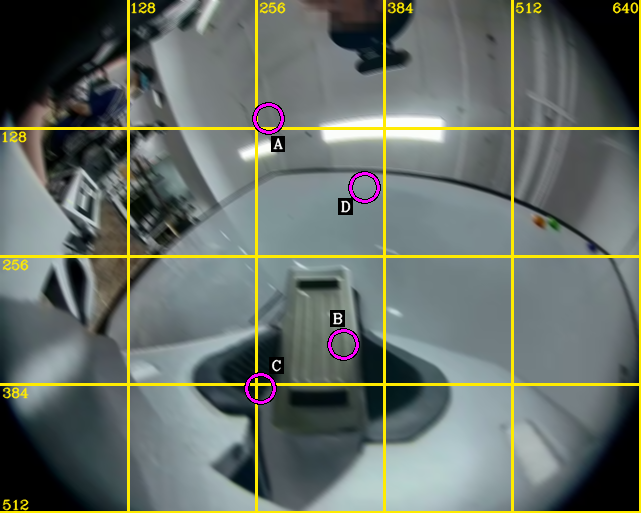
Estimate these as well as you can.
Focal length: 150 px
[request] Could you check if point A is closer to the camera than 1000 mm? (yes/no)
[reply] no
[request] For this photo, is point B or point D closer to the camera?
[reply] Point B is closest.
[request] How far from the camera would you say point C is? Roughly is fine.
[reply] Point C sits about 53 mm away.
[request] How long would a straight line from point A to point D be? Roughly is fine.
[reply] roughly 3881 mm
